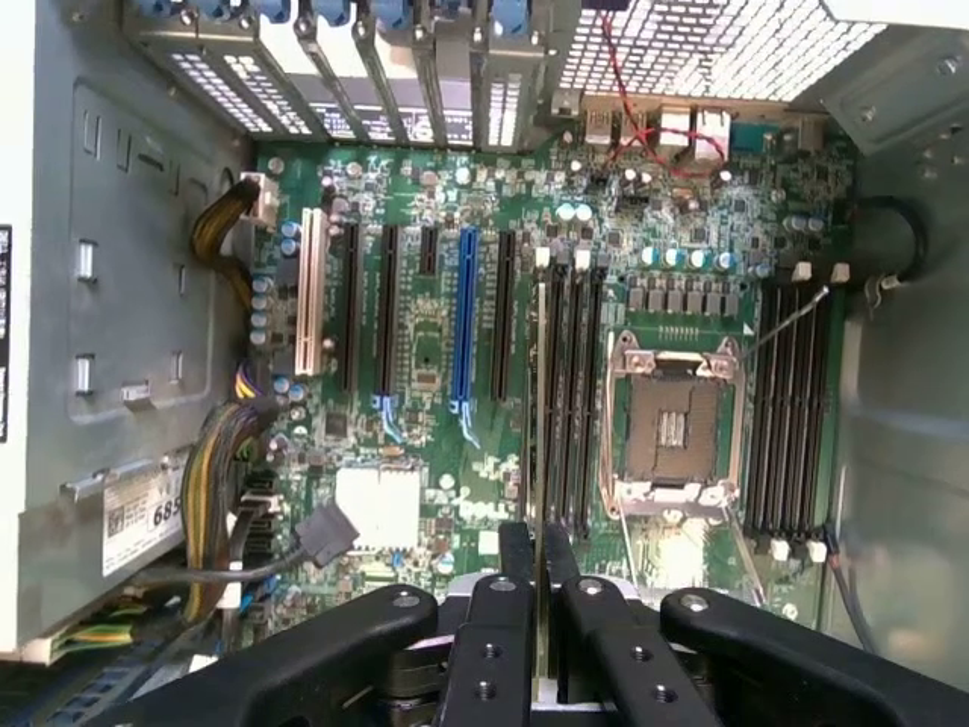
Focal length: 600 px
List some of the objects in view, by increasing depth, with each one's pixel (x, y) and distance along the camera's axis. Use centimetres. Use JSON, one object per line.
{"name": "black yellow cable bundle", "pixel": [206, 494], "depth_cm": 23.9}
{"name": "black yellow cable bundle", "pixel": [215, 221], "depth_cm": 24.7}
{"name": "black yellow cable bundle", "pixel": [112, 629], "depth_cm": 25.5}
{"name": "black cable connector", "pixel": [267, 409], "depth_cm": 25.5}
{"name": "black cable connector", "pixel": [327, 533], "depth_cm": 26.1}
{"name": "black yellow cable bundle", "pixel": [246, 388], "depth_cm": 28.3}
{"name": "green motherboard", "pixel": [445, 327], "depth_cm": 31.9}

